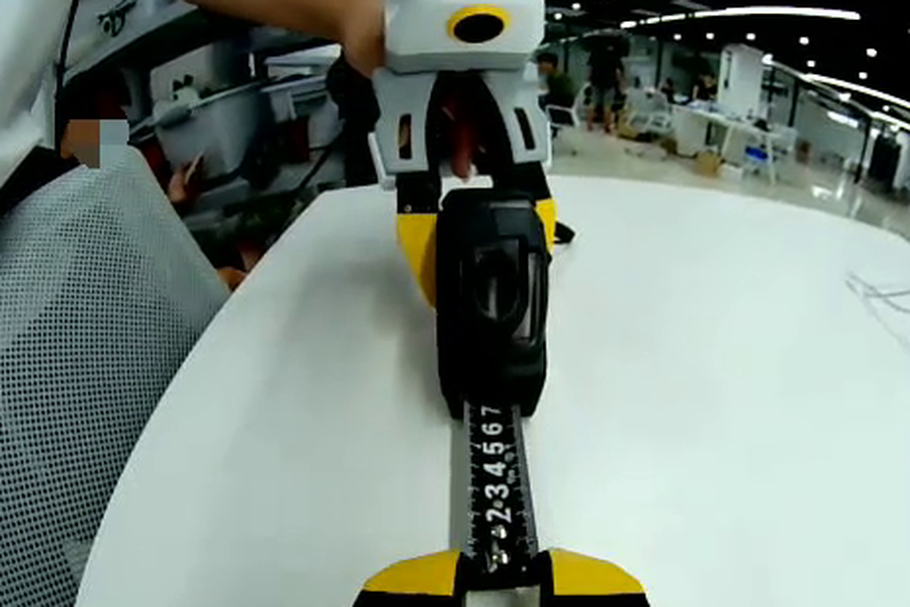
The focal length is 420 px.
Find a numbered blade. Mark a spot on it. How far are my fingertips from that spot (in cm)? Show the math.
Where the fingertips would meet: pixel (516, 533), depth: about 12.5 cm
Numbered blade: pixel (501, 504), depth: about 13.0 cm
Forward = object depth - fingertip depth = 13.0 - 12.5 = 0.5 cm
Right of the fingertips: about -0.5 cm
Down from the fingertips: about -0.9 cm
Straight-line distance = sqrt(forward^2 + right^2 + down^2) = sqrt(0.5^2 + (-0.5)^2 + (-0.9)^2) = 1.1 cm
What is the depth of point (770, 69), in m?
3.551
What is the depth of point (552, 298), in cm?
28.0
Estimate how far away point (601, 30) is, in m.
4.107
